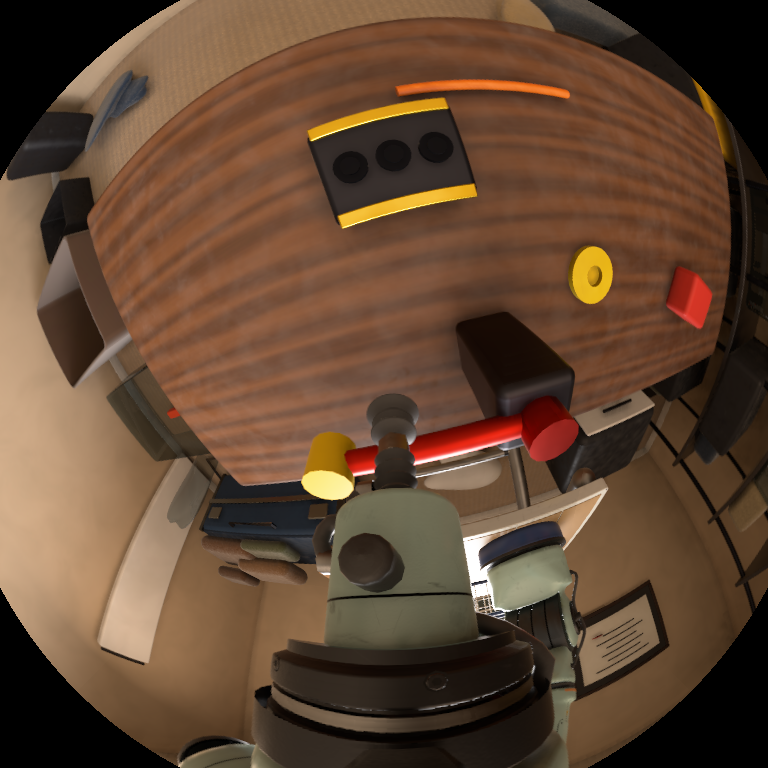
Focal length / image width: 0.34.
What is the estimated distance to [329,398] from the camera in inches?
17.20

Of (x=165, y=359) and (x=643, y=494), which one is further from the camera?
(x=643, y=494)

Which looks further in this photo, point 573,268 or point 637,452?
point 637,452

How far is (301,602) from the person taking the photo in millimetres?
1801

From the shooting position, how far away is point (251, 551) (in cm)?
127.4

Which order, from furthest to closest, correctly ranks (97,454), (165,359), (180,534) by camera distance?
(180,534) → (97,454) → (165,359)

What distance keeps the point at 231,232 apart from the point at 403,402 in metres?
0.353

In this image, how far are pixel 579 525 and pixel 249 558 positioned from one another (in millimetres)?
1809

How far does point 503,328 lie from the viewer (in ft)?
0.984

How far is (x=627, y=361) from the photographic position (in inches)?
15.40

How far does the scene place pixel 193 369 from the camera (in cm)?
40.1

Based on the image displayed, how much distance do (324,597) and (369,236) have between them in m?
2.710

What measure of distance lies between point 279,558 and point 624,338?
1886mm

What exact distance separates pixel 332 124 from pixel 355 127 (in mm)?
24

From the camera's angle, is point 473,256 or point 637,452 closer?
point 473,256

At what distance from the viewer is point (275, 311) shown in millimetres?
350

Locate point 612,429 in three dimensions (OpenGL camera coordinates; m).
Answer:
(0.940, -0.187, -0.777)

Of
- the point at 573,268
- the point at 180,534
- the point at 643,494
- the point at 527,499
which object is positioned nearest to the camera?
the point at 573,268

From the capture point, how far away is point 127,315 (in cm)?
32.9

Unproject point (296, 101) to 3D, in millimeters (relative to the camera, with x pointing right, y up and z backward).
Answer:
(-113, 364, -180)

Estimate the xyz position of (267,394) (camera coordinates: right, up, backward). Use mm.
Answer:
(-206, -19, -432)

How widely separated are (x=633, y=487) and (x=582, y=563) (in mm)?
984

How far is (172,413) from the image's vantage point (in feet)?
4.606
